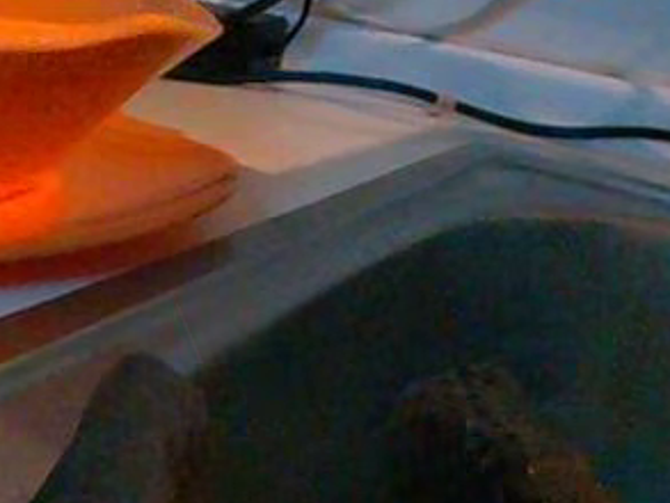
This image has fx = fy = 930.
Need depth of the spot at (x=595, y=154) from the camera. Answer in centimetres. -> 46.6 cm
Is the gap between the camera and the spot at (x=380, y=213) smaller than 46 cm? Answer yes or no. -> yes
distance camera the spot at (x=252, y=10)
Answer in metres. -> 0.495 m
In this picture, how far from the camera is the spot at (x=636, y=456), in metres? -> 0.402 m
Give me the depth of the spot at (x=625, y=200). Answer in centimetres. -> 40.6 cm
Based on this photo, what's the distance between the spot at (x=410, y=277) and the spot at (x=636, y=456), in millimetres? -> 152 mm
